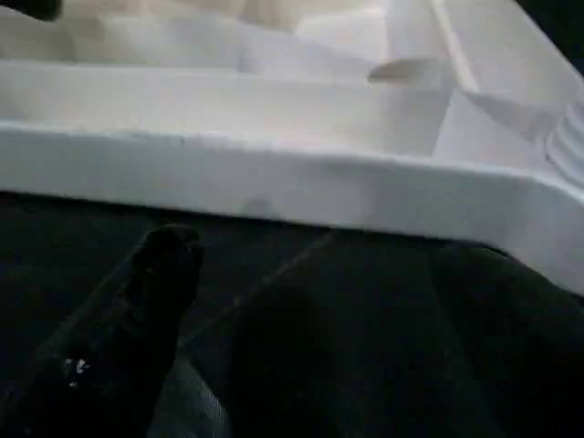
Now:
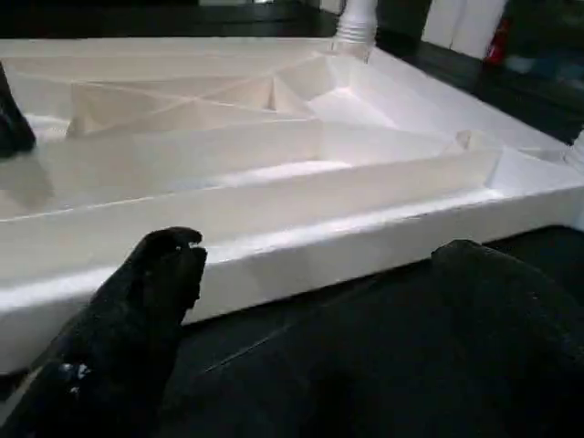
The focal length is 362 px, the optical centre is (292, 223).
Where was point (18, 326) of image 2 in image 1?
out of view
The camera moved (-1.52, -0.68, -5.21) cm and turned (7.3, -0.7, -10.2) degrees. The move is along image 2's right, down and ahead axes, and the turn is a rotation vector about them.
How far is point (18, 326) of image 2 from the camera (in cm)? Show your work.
Match in image 1: out of view, so can't triangulate
Estimated depth ≈ 12.8 cm
